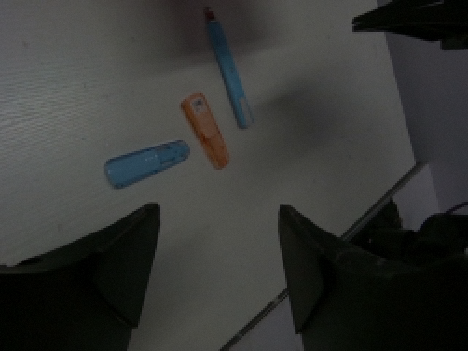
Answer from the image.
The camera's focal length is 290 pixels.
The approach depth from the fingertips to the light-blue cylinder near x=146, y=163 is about 4 in.
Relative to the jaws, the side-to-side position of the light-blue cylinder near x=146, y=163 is 3 in to the left.
